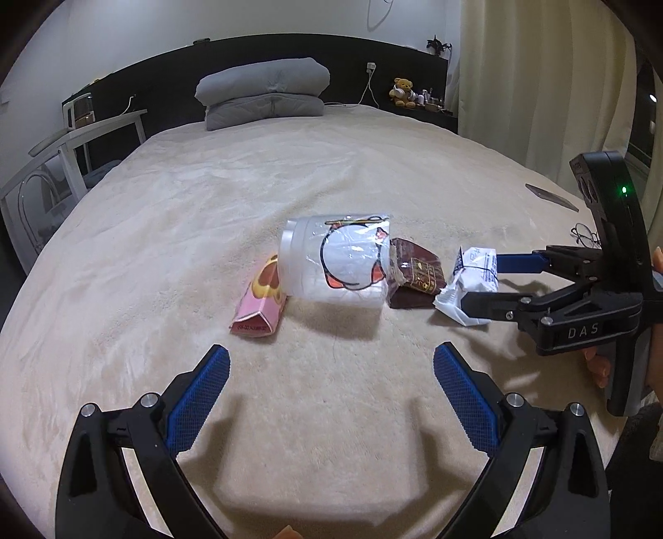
What's the spatial distance between the surface at (x=372, y=159) and the surface at (x=283, y=95)? Use mm. Format: JSON
Answer: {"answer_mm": 952}
Please report the distance between the lens and the surface at (x=405, y=295). Use mm. Format: JSON
Answer: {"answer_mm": 200}
The surface at (x=181, y=97) from the surface at (x=344, y=428), distance? Use mm. Format: JSON
Answer: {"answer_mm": 1835}
I'd like the distance from the camera to the surface at (x=211, y=429). Use mm. Format: JSON
Answer: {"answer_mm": 115}
Tell which is farther away: the surface at (x=372, y=159) or the surface at (x=181, y=97). Format: JSON
Answer: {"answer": "surface at (x=181, y=97)"}
Let me know the depth of the surface at (x=344, y=428). Use mm. Format: JSON
Answer: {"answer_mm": 125}
what is distance of the surface at (x=283, y=95) to the camera
Use mm. Format: JSON
Answer: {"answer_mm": 1026}
